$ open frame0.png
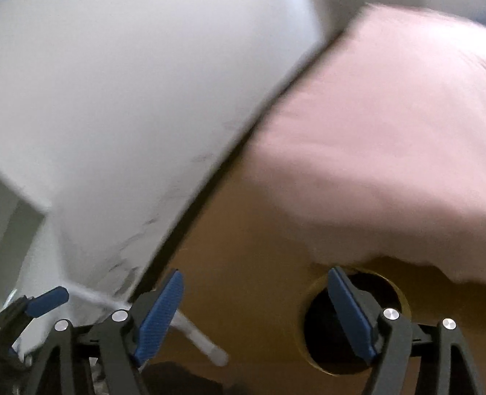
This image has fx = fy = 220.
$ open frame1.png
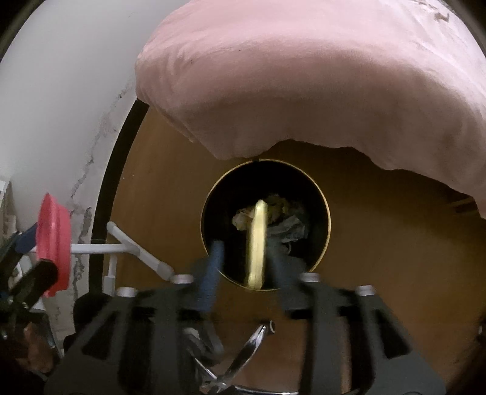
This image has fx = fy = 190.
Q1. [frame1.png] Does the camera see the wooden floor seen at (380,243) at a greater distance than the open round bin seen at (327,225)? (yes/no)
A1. Yes

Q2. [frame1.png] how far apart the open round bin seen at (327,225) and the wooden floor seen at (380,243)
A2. Estimated: 32 cm.

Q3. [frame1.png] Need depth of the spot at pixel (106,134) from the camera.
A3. About 69 cm.

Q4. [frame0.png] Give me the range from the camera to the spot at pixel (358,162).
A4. I'd say 40 cm.

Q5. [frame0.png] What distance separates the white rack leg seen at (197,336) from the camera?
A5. Its depth is about 72 cm.

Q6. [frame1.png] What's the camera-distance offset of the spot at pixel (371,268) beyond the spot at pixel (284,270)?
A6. by 34 cm

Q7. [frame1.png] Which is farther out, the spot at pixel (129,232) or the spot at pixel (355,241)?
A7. That's the spot at pixel (129,232).

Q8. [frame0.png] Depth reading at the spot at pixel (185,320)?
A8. Approximately 77 cm.

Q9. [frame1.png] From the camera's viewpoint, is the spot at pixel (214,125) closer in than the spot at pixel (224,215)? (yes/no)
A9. Yes

